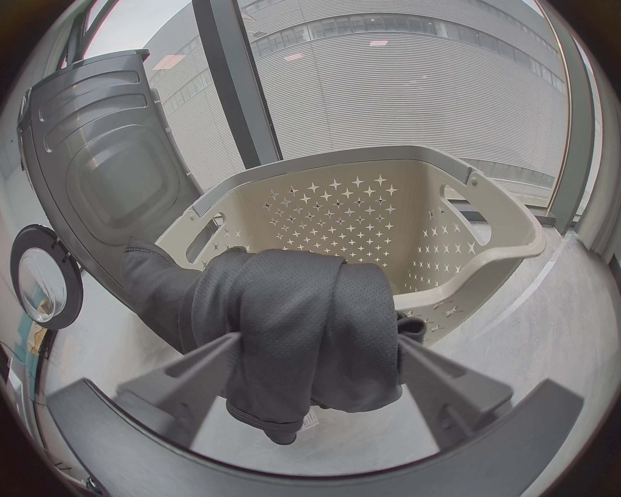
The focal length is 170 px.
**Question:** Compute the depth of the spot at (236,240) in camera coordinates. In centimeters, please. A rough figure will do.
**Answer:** 30 cm

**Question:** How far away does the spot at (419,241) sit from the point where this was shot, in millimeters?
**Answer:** 266 mm

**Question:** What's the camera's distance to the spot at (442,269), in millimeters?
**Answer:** 200 mm

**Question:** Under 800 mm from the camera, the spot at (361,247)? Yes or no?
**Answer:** yes

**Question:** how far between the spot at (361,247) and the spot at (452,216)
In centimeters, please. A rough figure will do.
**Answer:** 18 cm

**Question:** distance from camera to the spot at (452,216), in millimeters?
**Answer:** 170 mm

